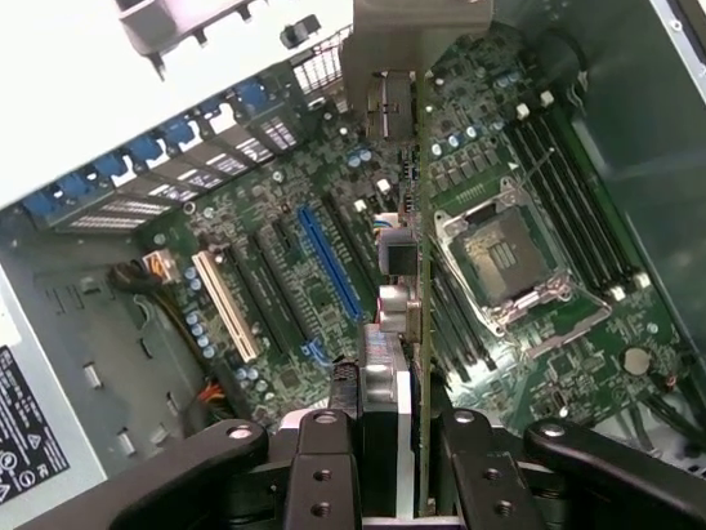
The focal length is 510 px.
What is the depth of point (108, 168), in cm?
26.0
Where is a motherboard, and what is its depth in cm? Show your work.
Position in the image: (550, 323)
Edge pixels: (233, 374), (605, 194)
Apparent size = sqrt((605 - 233)^2 + (374 - 194)^2) = 413 px
Physical size ≈ 30.6 cm
Depth = focal length * physical size / apparent size = 510 * 30.6 / 413 = 37.8 cm
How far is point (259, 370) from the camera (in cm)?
37.4
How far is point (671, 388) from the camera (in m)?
0.36
